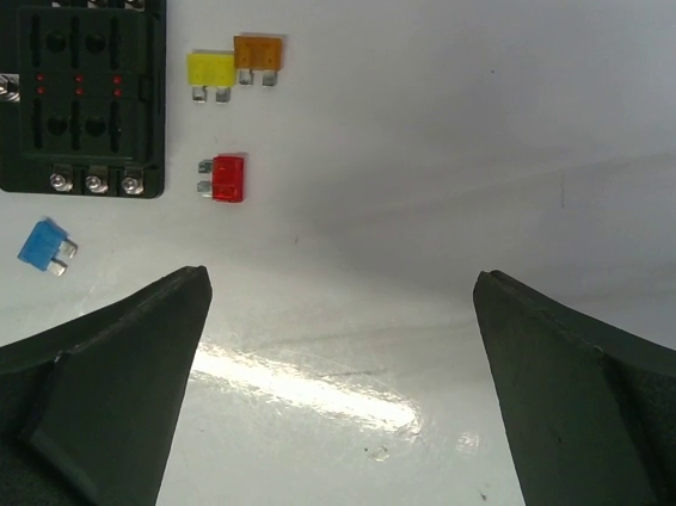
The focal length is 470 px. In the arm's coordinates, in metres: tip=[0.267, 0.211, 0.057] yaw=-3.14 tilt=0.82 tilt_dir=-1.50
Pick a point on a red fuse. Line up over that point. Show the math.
Red fuse: pixel (226, 168)
Going straight down, the gripper lands at: (345, 259)
Gap right in the picture: about -0.048 m
Gap up in the picture: about 0.037 m
Picture right, in the arm's axes = (cos(yaw), sin(yaw)) = (cos(-3.14), sin(-3.14)) = (-1.000, -0.002)
Picture up, in the arm's axes = (-sin(yaw), cos(yaw)) = (0.002, -1.000)
Move = gap right * picture right + gap up * picture up = -0.048 * (-1.000, -0.002) + 0.037 * (0.002, -1.000) = (0.048, -0.037) m
Target = tip + move = (0.267, 0.211) + (0.048, -0.037) = (0.315, 0.174) m
Distance to move = sqrt(0.048^2 + (-0.037)^2) = 0.061 m
Lined up before moving (within 0.02 m)? 0.061 >= 0.02, so no
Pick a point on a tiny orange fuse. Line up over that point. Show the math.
Tiny orange fuse: pixel (258, 53)
Going straight down, the gripper lands at: (345, 259)
Gap right in the picture: about -0.034 m
Gap up in the picture: about 0.082 m
Picture right, in the arm's axes = (cos(yaw), sin(yaw)) = (cos(-3.14), sin(-3.14)) = (-1.000, -0.002)
Picture up, in the arm's axes = (-sin(yaw), cos(yaw)) = (0.002, -1.000)
Move = gap right * picture right + gap up * picture up = -0.034 * (-1.000, -0.002) + 0.082 * (0.002, -1.000) = (0.034, -0.082) m
Target = tip + move = (0.267, 0.211) + (0.034, -0.082) = (0.301, 0.129) m
Distance to move = sqrt(0.034^2 + (-0.082)^2) = 0.089 m
Lined up before moving (within 0.02 m)? 0.089 >= 0.02, so no
